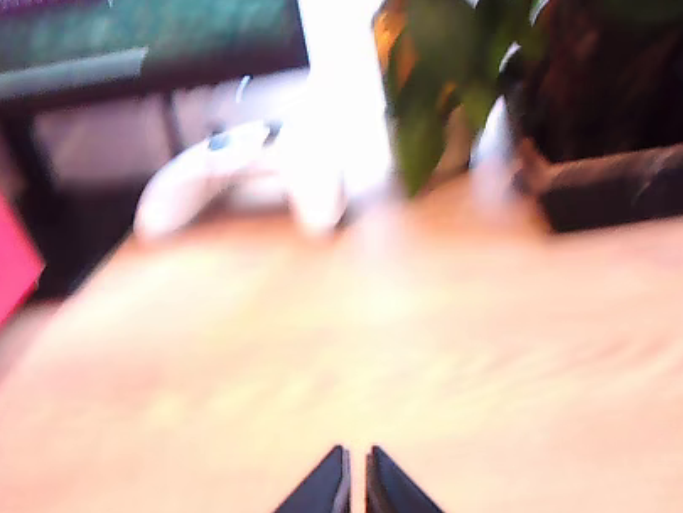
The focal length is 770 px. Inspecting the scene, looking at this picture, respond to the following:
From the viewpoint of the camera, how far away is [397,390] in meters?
0.348

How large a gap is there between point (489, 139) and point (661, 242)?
0.649 feet

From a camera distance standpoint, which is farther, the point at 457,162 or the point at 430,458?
the point at 457,162

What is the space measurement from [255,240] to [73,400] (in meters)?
0.169

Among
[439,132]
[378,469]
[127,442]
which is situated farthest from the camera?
[439,132]

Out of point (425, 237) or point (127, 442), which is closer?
point (127, 442)

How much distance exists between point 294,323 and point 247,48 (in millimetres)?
155

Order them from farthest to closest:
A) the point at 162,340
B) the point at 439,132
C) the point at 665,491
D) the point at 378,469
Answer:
the point at 439,132, the point at 162,340, the point at 665,491, the point at 378,469

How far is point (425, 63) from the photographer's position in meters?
0.418

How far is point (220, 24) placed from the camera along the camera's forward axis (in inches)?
16.95

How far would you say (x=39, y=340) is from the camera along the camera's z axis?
0.462m

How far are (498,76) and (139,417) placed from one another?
276 mm

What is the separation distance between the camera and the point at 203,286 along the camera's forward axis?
1.568 feet

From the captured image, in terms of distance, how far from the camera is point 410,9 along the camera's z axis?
0.411 meters

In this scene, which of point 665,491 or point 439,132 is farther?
point 439,132

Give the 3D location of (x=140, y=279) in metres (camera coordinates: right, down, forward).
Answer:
(-0.131, 0.015, 0.503)

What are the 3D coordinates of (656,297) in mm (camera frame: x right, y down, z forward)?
(150, 20, 366)

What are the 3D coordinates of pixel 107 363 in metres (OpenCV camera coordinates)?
(-0.130, 0.059, 0.422)

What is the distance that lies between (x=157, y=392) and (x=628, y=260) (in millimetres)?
251

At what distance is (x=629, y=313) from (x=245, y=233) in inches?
10.56

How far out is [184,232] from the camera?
0.554 meters

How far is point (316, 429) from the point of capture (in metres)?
0.336

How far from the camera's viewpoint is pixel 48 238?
586mm
